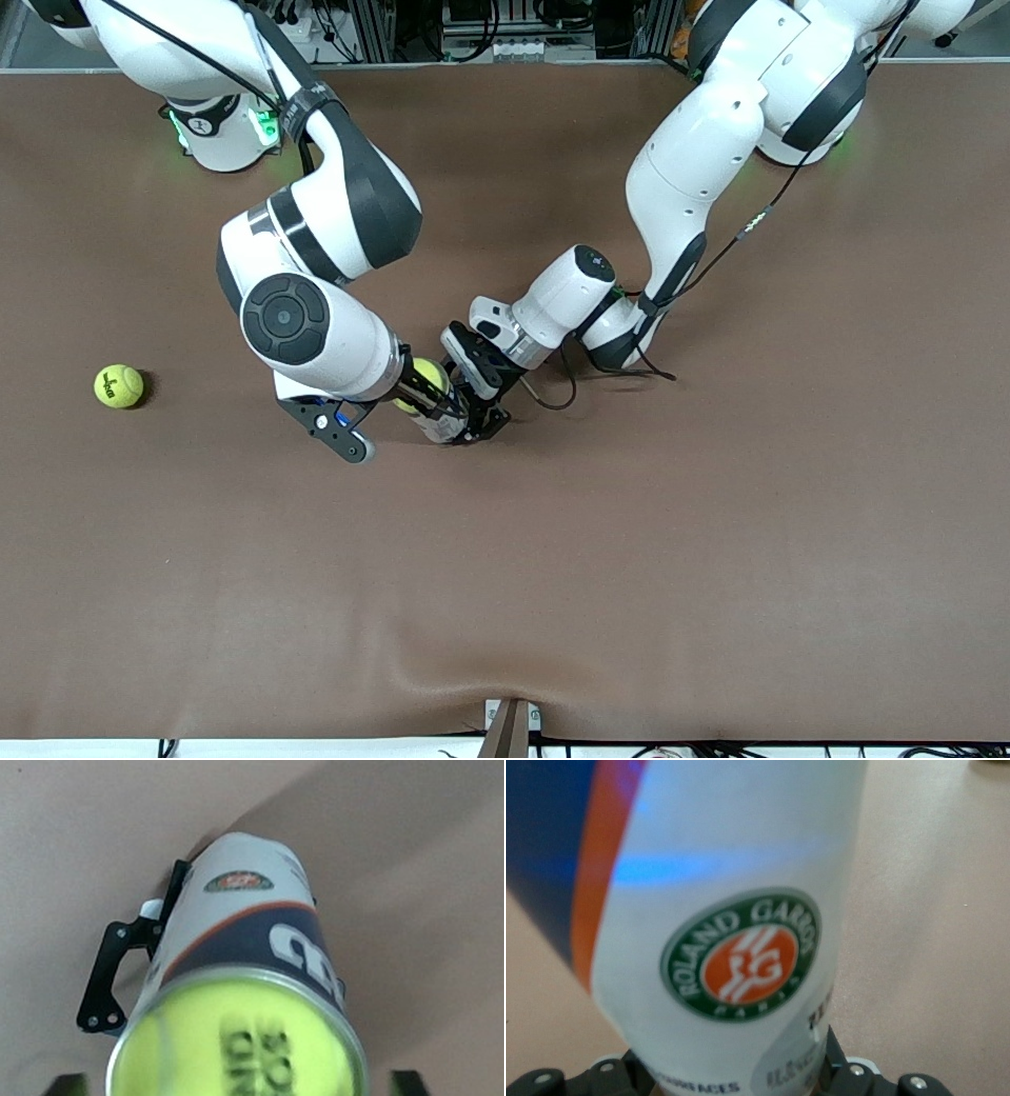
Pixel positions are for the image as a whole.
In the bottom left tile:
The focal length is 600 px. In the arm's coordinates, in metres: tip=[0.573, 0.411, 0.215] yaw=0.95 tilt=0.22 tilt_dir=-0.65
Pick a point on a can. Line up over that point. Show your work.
Can: pixel (253, 918)
Spot straight below the gripper: (240, 1089)
Error right in the picture ≈ 0.004 m
Error up in the picture ≈ 0.036 m
Picture right, in the arm's axes = (cos(yaw), sin(yaw)) = (cos(0.95), sin(0.95)) = (0.582, 0.813)
Picture up, in the arm's axes = (-sin(yaw), cos(yaw)) = (-0.813, 0.582)
Move = error right × picture right + error up × picture up = 0.004 × (0.582, 0.813) + 0.036 × (-0.813, 0.582) = (-0.027, 0.024) m
Target = tip + move = (0.573, 0.411) + (-0.027, 0.024) = (0.546, 0.435) m
Length of the move = √((-0.027)² + 0.024²) = 0.036 m
Lined up before the move (within 0.02 m)? 0.036 ≥ 0.02, so no
